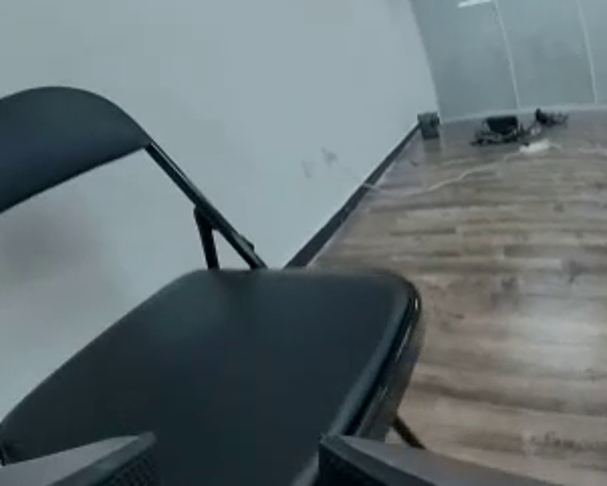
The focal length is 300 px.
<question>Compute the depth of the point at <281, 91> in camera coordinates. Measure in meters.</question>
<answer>Roughly 1.198 meters.</answer>
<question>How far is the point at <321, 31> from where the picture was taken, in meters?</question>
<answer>Roughly 1.528 meters.</answer>
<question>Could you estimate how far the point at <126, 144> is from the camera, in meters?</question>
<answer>Roughly 0.407 meters.</answer>
